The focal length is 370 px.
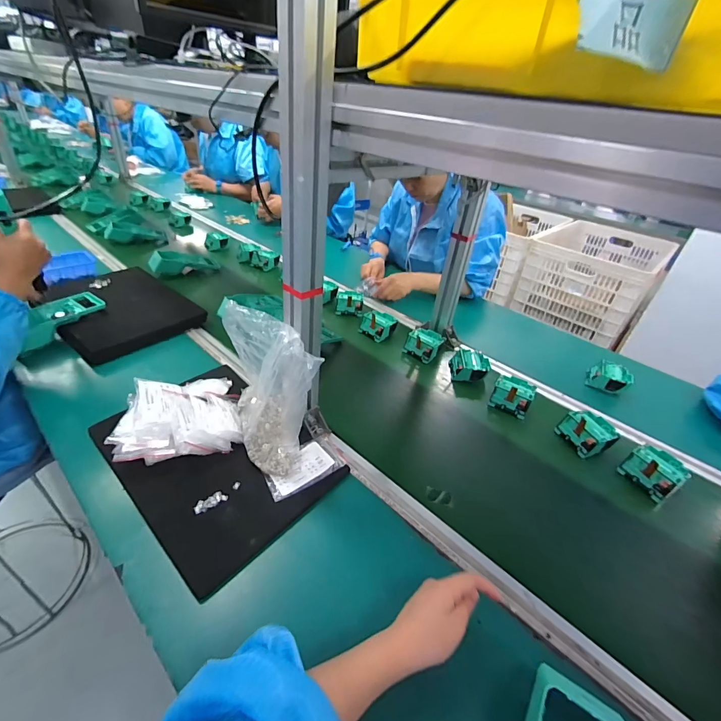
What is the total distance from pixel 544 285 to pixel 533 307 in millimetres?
102

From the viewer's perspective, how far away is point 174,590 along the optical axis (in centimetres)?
41.9

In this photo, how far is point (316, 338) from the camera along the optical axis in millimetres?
549

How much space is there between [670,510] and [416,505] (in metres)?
0.402

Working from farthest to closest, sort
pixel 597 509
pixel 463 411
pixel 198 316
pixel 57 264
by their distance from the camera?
pixel 57 264 > pixel 198 316 > pixel 463 411 > pixel 597 509

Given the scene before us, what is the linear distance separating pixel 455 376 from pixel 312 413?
33.9cm

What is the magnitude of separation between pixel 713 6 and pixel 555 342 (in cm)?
109.8

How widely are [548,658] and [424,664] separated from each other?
0.154 meters

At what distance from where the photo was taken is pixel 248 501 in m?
0.512

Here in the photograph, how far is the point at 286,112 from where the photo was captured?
1.264 ft

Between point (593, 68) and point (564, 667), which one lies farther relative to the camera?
point (564, 667)

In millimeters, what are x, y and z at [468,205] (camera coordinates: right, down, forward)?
(221, -316, 740)

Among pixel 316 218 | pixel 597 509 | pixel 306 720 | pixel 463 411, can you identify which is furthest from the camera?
pixel 463 411

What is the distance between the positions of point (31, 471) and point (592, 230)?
222.0 centimetres

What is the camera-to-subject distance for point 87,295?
0.827 meters

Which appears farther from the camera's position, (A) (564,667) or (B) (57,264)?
(B) (57,264)

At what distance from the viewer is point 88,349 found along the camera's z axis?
0.720m

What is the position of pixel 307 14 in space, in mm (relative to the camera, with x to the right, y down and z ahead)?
(-48, -316, 329)

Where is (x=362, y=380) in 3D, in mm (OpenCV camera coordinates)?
(6, 45, 807)

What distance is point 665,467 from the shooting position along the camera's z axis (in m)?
0.592

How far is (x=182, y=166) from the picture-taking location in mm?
2345

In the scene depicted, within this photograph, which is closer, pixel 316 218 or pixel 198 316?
pixel 316 218

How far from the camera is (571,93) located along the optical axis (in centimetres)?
33.5
